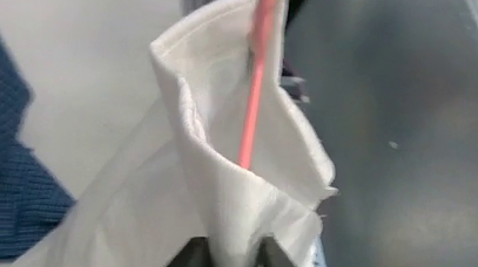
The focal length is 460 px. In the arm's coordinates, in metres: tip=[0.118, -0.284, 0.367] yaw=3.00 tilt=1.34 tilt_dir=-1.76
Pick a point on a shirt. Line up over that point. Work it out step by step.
Shirt: pixel (200, 178)
Going straight down, the gripper lands at: (230, 249)
Gap right in the picture ≈ -0.013 m
Gap up in the picture ≈ 0.015 m
Picture right, in the arm's axes = (cos(yaw), sin(yaw)) = (cos(3.00), sin(3.00)) = (-0.990, 0.141)
Picture up, in the arm's axes = (-sin(yaw), cos(yaw)) = (-0.141, -0.990)
Move = gap right * picture right + gap up * picture up = -0.013 * (-0.990, 0.141) + 0.015 * (-0.141, -0.990) = (0.011, -0.017) m
New position = tip + move = (0.118, -0.284) + (0.011, -0.017) = (0.129, -0.301) m
Length of the move = sqrt(0.011^2 + (-0.017)^2) = 0.02025 m
Lined up to begin with (within 0.02 m)? 0.02025 >= 0.02, so no
